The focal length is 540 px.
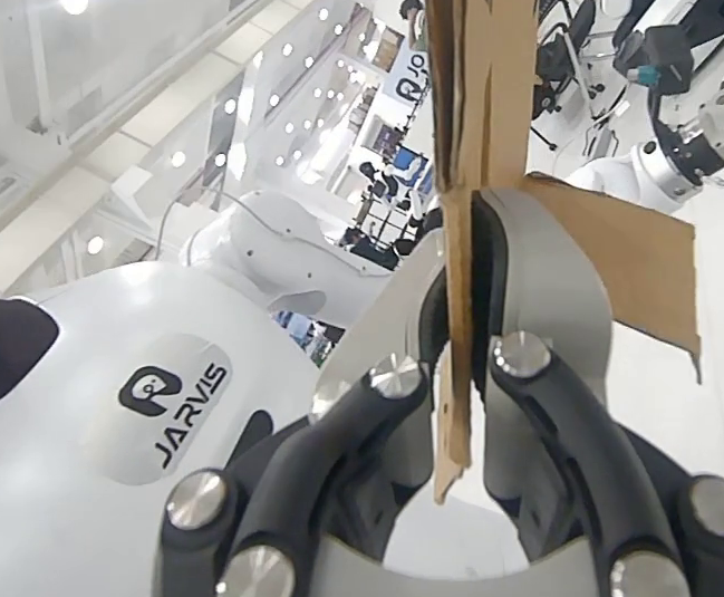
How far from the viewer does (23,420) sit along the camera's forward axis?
1.130 feet

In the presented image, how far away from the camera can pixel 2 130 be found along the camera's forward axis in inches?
165.78

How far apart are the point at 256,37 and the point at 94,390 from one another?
241.71 inches

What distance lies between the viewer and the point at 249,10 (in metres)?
5.775

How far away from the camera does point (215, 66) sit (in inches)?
215.28

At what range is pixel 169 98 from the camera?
5.195m

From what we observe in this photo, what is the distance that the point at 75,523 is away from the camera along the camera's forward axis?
1.057 ft

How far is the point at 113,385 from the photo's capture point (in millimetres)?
355

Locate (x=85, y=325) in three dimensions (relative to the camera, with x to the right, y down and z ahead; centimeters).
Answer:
(-18.6, 1.6, 39.1)

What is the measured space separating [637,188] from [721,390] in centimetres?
109.4

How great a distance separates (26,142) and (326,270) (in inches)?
191.82

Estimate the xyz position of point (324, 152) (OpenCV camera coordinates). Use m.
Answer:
(-0.416, -1.760, 6.299)

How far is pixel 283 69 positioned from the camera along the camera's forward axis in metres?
6.031

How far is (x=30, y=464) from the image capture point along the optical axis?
1.091 feet

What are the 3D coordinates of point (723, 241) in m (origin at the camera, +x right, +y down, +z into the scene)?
(1.133, -0.171, 1.514)
